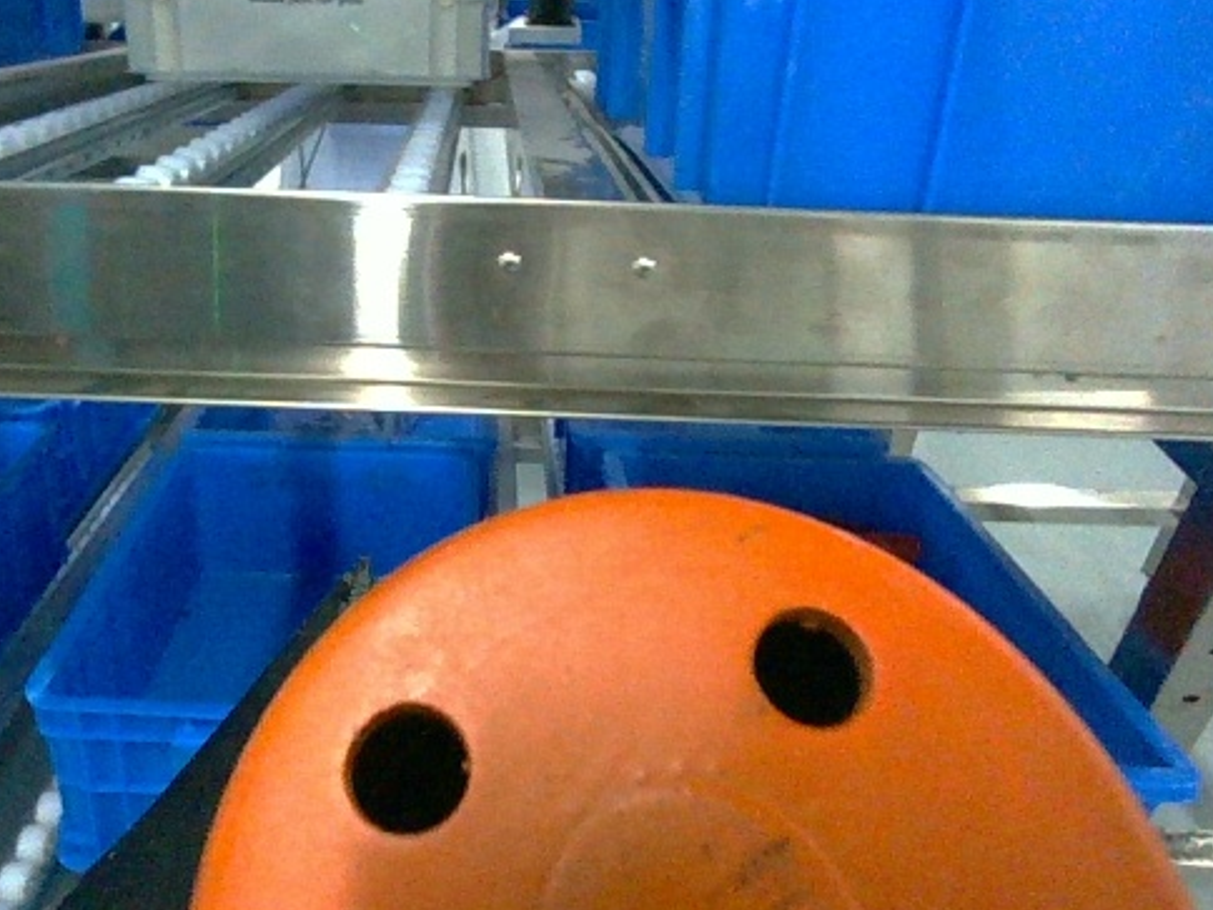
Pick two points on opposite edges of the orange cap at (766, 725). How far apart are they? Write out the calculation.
True size ≈ 5.9 cm
Edge pixels: (256, 725), (1086, 725)
Apparent size = 1086 - 256 = 830 px
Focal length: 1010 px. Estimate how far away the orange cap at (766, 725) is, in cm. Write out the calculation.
Depth = focal length × true size / apparent size = 1010 × 5.9 / 830 = 7.2 cm
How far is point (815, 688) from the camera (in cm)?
7.7
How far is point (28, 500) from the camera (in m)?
1.067
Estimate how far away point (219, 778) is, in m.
0.080
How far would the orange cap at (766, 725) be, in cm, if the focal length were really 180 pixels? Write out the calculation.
Depth = focal length × true size / apparent size = 180 × 5.9 / 830 = 1.3 cm
